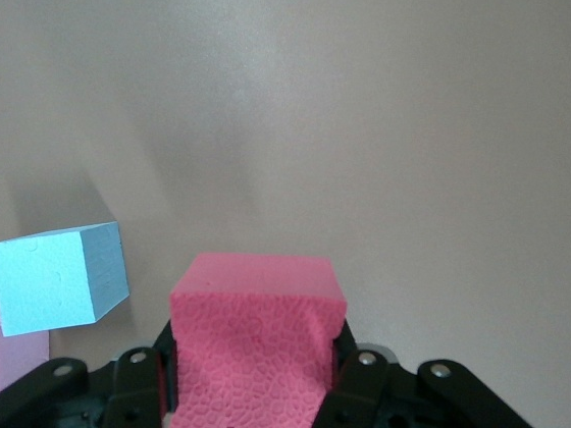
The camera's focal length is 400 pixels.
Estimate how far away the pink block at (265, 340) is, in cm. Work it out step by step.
Physical size: about 5.0 cm
Edge pixels: (176, 340), (331, 340)
Size in pixels = 331 - 176 = 155 px
Depth = focal length * physical size / size in pixels = 400 * 5.0 / 155 = 12.9 cm
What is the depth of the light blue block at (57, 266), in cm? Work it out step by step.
Physical size: about 6.1 cm
Edge pixels: (52, 232), (67, 326)
Size in pixels = sqrt((67 - 52)^2 + (326 - 232)^2) = 95 px
Depth = focal length * physical size / size in pixels = 400 * 6.1 / 95 = 25.7 cm
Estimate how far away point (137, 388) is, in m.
0.10
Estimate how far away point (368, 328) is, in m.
0.32
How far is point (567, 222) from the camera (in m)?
0.32
